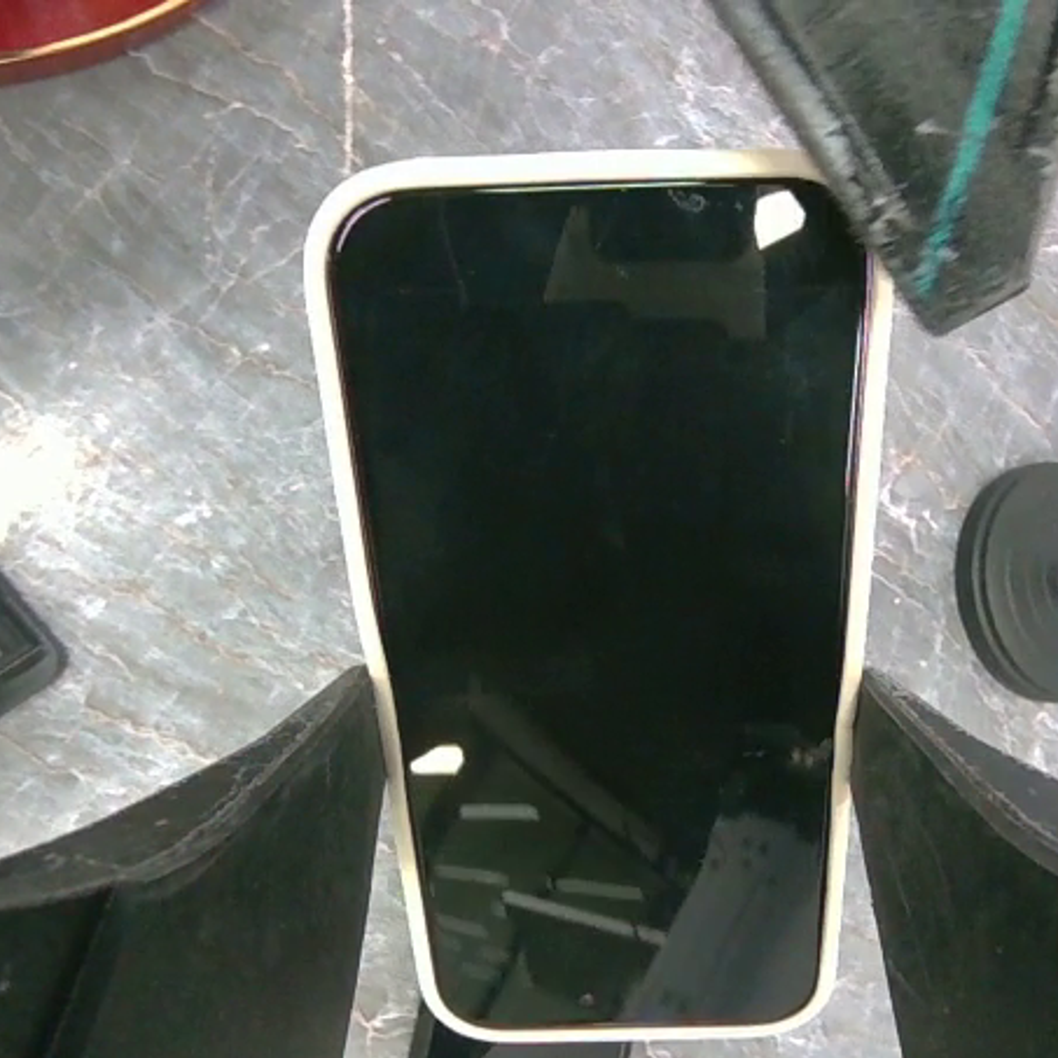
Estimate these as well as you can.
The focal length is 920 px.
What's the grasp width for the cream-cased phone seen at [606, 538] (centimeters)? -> ~7.4cm.
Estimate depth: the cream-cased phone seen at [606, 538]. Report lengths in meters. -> ~0.128m.
